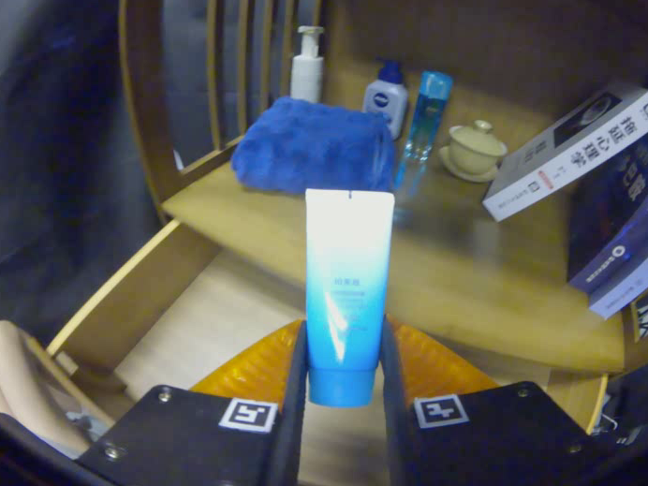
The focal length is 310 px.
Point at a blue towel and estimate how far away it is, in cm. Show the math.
Position in the image: (315, 146)
Endpoints: (242, 139), (393, 158)
Size in pixels = sqrt((393 - 242)^2 + (158 - 139)^2) = 152 px
Real size ≈ 15.3 cm
Distance from the camera = focal length * real size / size in pixels = 310 * 15.3 / 152 = 31.2 cm
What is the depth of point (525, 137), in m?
0.393
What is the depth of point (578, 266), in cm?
24.6
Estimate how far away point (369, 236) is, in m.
0.121
